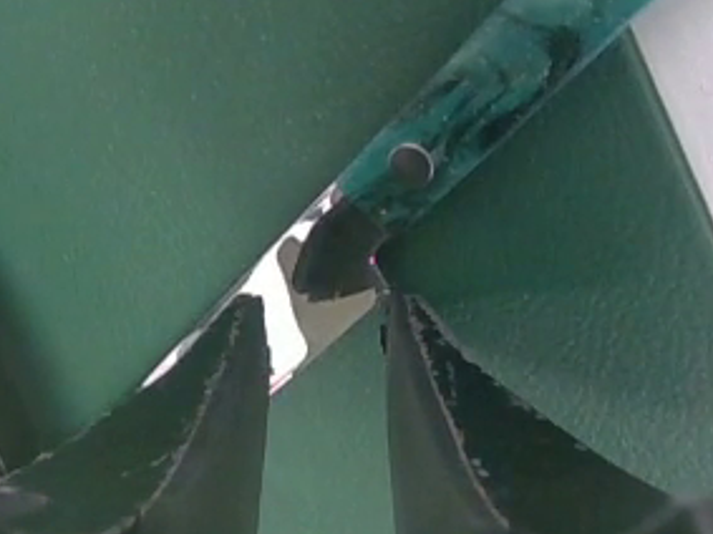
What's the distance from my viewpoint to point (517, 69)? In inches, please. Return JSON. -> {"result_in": 4.7}
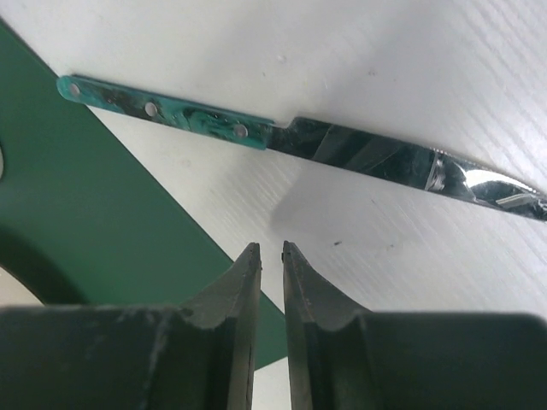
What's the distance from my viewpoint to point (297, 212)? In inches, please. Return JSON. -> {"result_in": 6.2}
